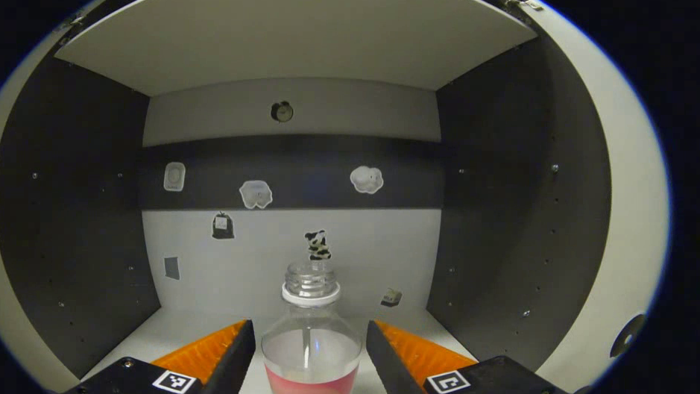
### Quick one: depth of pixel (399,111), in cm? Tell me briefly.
Roughly 32.1 cm from the viewpoint.

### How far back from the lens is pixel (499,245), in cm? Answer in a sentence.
It's roughly 22.1 cm from the lens.

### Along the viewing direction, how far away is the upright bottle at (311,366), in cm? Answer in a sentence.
I'd say 9.1 cm.

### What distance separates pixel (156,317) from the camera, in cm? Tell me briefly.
Maybe 24.4 cm.

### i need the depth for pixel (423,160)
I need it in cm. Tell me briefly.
Estimated at 32.8 cm.

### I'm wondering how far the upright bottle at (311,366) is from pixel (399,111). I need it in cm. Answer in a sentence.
The distance is about 34.3 cm.

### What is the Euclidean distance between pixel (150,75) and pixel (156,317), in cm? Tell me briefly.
Straight line: 43.1 cm.

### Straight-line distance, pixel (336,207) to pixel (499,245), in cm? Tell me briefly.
About 21.0 cm.

